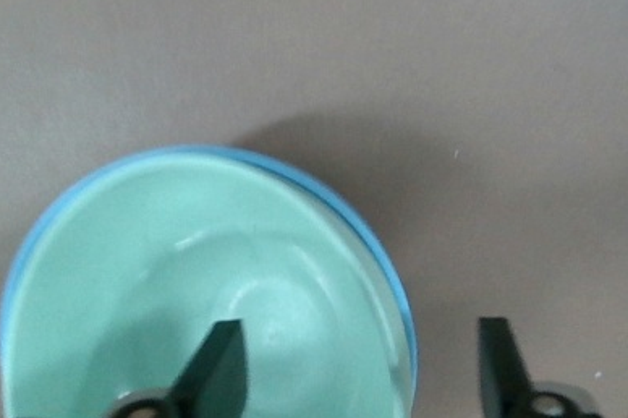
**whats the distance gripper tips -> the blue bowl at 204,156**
approx. 0.069 m

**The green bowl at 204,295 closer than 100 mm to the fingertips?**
yes

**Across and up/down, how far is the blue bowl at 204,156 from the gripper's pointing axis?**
left 0.046 m, up 0.047 m

